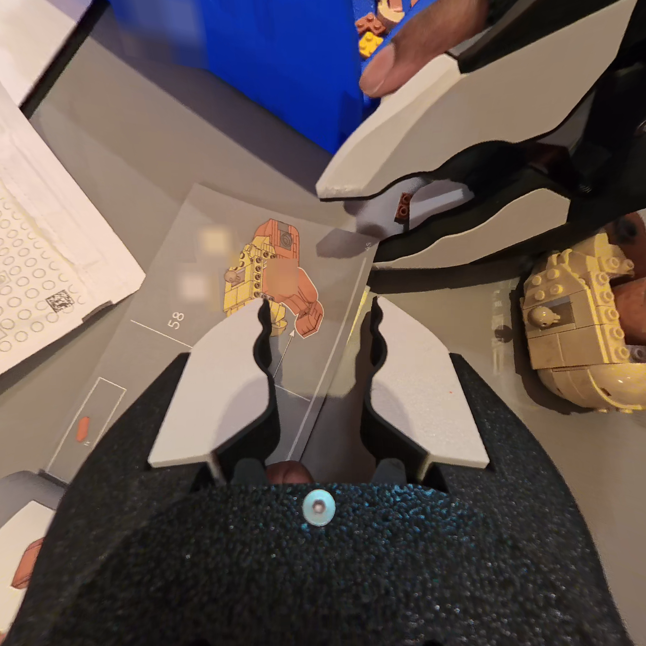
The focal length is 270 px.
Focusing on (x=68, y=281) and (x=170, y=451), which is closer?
(x=170, y=451)

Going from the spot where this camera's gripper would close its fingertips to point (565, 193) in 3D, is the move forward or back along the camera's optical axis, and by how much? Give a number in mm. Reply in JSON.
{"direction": "back", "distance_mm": 34}

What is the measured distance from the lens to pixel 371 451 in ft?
0.25

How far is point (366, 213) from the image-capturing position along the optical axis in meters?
0.17

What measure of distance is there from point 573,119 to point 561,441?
15.1 cm

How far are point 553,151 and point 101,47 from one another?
0.955 feet

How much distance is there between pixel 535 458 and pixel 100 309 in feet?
0.69

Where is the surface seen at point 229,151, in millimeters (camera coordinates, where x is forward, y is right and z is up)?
(177, -61, 112)

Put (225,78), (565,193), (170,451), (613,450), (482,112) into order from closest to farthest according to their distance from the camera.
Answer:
(170,451) < (482,112) < (565,193) < (613,450) < (225,78)

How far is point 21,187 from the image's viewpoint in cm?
15.8

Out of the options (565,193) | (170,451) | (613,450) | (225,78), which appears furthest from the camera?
(225,78)

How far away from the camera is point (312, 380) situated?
0.498 ft

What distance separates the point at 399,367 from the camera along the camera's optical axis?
0.280 ft

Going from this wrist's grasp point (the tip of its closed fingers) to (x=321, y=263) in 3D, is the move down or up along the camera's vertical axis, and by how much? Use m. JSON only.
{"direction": "up", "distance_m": 0.024}

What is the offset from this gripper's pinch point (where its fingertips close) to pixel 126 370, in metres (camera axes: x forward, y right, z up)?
(0.011, -0.111, -0.038)

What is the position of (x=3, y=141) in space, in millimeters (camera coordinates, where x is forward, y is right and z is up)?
(157, -184, 105)

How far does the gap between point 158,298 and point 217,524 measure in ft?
0.48

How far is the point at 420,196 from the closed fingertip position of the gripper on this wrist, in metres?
0.09

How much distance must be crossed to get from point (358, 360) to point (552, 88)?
127 millimetres

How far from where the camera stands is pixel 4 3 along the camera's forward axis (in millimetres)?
193

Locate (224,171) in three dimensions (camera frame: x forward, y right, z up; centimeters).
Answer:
(17.5, -6.4, 9.8)

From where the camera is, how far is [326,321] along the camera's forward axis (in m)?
0.16

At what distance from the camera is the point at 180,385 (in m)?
0.08

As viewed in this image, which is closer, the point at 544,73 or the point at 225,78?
the point at 544,73

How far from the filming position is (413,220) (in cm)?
15.4

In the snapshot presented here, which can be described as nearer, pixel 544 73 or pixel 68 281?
pixel 544 73

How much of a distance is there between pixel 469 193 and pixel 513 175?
0.03m
